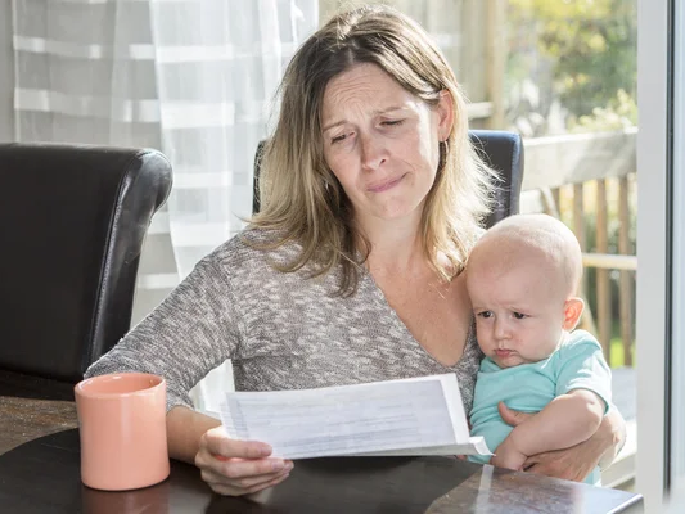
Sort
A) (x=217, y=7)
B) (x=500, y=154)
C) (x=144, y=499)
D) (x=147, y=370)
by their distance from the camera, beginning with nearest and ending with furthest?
(x=144, y=499) < (x=147, y=370) < (x=500, y=154) < (x=217, y=7)

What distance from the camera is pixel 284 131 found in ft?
5.16

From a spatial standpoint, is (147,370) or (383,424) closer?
(383,424)

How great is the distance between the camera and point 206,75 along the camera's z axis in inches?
103

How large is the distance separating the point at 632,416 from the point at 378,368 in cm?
144

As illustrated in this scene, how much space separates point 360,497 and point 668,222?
1.33 meters

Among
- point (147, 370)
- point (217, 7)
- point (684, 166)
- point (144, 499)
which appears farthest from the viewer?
point (217, 7)

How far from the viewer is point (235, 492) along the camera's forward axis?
41.6 inches

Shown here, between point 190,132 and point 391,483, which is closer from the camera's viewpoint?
point 391,483

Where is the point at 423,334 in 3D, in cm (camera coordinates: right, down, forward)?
(12, 12, 153)

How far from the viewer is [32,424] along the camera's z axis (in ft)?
4.28

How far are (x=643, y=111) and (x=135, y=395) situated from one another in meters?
1.40

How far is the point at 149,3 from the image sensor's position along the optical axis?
8.79 feet

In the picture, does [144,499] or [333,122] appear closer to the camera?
[144,499]

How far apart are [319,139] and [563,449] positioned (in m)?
0.57

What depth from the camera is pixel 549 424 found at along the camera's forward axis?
1.35 meters

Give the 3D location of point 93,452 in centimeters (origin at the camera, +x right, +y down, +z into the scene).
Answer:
(-26, 20, 107)

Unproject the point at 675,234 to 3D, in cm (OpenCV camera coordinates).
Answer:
(69, -5, 215)

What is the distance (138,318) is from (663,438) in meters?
1.41

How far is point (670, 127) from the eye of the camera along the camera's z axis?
210cm

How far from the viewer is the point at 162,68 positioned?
2.67 m

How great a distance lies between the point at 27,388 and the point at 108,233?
0.28m

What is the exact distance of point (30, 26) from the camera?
3076mm
